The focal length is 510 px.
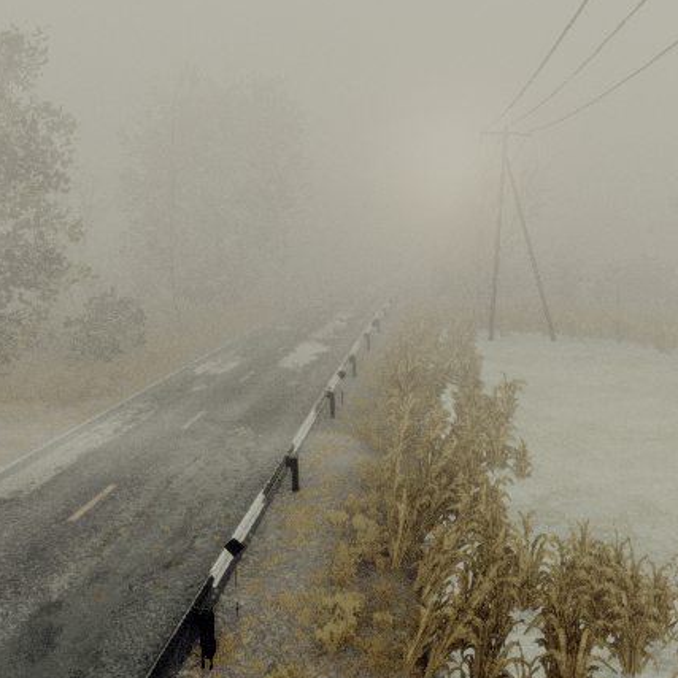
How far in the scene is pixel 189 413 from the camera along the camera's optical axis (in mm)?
18035

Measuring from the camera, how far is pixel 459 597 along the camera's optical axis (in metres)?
7.95

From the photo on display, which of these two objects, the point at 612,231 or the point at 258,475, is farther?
the point at 612,231

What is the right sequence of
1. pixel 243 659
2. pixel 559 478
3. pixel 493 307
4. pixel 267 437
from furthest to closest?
1. pixel 493 307
2. pixel 267 437
3. pixel 559 478
4. pixel 243 659

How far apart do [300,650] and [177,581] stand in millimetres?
2727

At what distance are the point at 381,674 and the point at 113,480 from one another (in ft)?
28.0

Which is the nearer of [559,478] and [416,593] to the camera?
[416,593]

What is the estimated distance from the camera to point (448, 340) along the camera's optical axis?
24553 millimetres

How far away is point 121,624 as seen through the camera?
8.76 m

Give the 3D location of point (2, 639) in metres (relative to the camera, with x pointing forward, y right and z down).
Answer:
(8.61, -4.92, 4.40)

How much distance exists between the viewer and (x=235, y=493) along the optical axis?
499 inches

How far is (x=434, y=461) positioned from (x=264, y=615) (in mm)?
4533

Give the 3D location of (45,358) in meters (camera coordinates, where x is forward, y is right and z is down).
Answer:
(26.65, -14.01, 0.78)

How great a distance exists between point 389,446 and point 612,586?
761 centimetres

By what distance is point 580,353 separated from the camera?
26.7m

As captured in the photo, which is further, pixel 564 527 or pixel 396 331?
pixel 396 331

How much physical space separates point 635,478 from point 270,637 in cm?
1065

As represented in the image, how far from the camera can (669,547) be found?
10.7 meters

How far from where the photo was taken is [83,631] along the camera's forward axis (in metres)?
8.67

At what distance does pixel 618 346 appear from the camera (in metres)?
27.4

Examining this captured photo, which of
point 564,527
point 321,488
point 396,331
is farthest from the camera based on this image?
point 396,331

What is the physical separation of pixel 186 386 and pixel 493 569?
1594 cm
